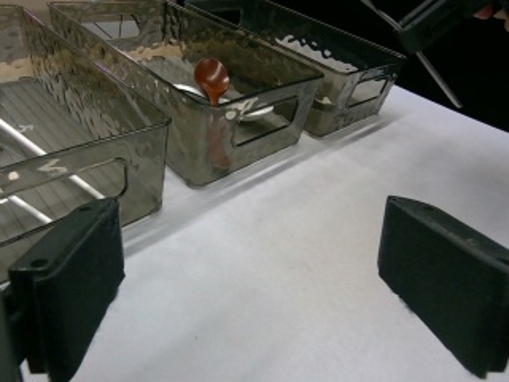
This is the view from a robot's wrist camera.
**Question:** Determine whether the wooden spoon located at (210, 75) is narrower than 0.046 m. Write 1 for yes and 0 for no.
**Answer:** 1

**Question:** Can you tell how far the wooden spoon located at (210, 75) is from the camera in meters?
**Answer:** Approximately 0.383 m

